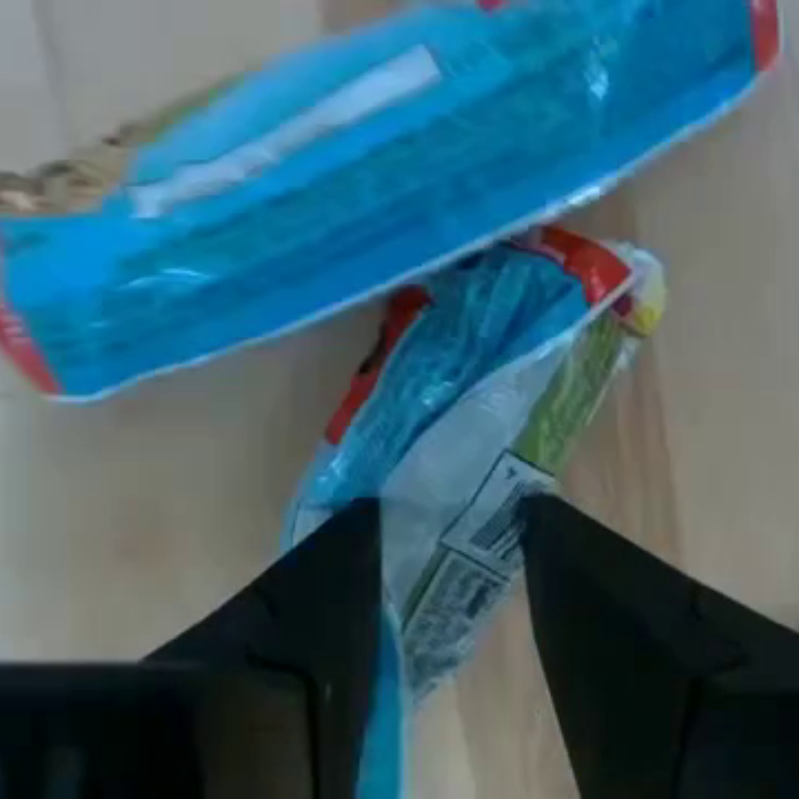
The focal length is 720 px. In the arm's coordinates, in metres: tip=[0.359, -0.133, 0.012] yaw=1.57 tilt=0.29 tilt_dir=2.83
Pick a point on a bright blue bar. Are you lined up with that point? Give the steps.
Bright blue bar: at (340, 165)
Where the gripper would land: (458, 531)
Gap right in the image ≈ -0.018 m
Gap up in the image ≈ 0.050 m
Image right, in the arm's axes = (cos(yaw), sin(yaw)) = (cos(1.57), sin(1.57)) = (0.001, 1.000)
Image up, in the arm's axes = (-sin(yaw), cos(yaw)) = (-1.000, 0.001)
Move = gap right × image right + gap up × image up = -0.018 × (0.001, 1.000) + 0.050 × (-1.000, 0.001) = (-0.050, -0.018) m
New position = tip + move = (0.359, -0.133) + (-0.050, -0.018) = (0.309, -0.151) m
Distance to move = √((-0.050)² + (-0.018)²) = 0.053 m
Lined up (within 0.02 m)? 0.053 ≥ 0.02, so no
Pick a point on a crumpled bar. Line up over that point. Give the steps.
Crumpled bar: at (487, 433)
Where the gripper would land: (458, 531)
Gap right in the image ≈ 0.003 m
Gap up in the image ≈ 0.015 m
Image right, in the arm's axes = (cos(yaw), sin(yaw)) = (cos(1.57), sin(1.57)) = (0.001, 1.000)
Image up, in the arm's axes = (-sin(yaw), cos(yaw)) = (-1.000, 0.001)
Move = gap right × image right + gap up × image up = 0.003 × (0.001, 1.000) + 0.015 × (-1.000, 0.001) = (-0.015, 0.003) m
New position = tip + move = (0.359, -0.133) + (-0.015, 0.003) = (0.344, -0.130) m
Distance to move = √((-0.015)² + 0.003²) = 0.015 m
Lined up to begin with (within 0.02 m)? 0.015 < 0.02, so yes
